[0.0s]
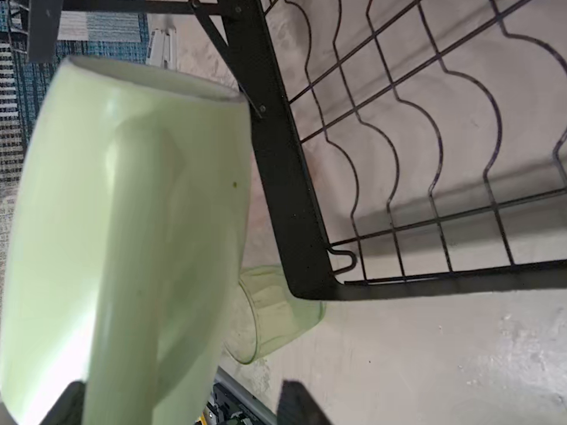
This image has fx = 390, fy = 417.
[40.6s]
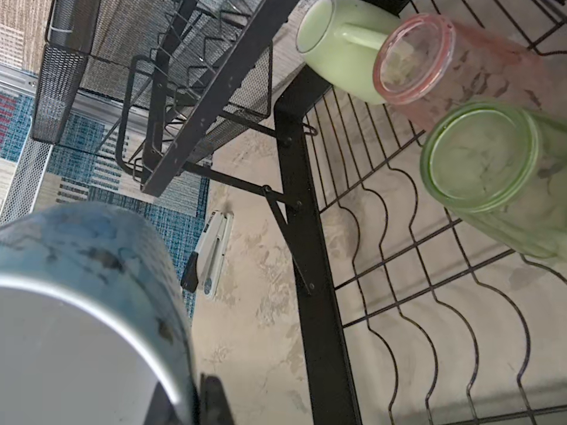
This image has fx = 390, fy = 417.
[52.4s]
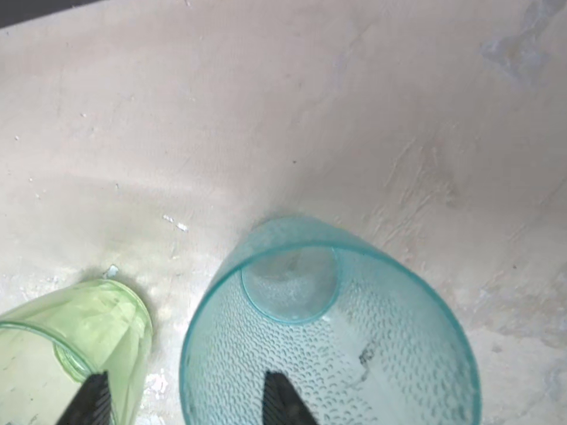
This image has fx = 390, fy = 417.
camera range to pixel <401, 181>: 232 millimetres
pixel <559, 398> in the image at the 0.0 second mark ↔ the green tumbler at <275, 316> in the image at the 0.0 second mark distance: 192 millimetres
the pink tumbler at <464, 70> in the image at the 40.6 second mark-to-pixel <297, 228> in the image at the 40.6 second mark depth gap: 163 millimetres
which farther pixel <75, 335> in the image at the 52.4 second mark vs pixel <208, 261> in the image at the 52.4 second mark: pixel <208, 261> in the image at the 52.4 second mark
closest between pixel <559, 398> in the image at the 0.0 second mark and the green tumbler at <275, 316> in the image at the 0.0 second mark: pixel <559, 398> in the image at the 0.0 second mark
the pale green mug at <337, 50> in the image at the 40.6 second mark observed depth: 394 millimetres
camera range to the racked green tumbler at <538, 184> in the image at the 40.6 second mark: 248 millimetres
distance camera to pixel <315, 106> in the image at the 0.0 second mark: 371 millimetres
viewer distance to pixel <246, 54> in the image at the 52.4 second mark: 216 millimetres
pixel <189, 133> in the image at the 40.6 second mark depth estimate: 288 millimetres
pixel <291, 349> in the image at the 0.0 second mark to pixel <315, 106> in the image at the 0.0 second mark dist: 269 millimetres
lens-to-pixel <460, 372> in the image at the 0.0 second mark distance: 333 millimetres
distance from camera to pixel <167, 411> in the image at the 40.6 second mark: 79 millimetres
